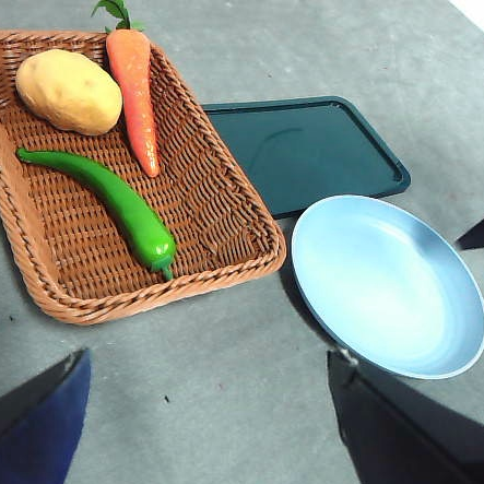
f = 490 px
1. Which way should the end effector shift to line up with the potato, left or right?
Easy: left.
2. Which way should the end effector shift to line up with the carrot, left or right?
Easy: left.
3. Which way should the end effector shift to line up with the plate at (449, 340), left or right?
Easy: right.
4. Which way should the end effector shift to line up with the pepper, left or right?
Easy: left.
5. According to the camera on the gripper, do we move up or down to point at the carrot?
Move the hand up.
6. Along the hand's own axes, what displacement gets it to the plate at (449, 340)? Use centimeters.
It's 22 centimetres right, 16 centimetres down and 29 centimetres forward in the gripper's frame.
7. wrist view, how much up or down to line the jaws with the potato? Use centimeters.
Roughly 6 centimetres up.
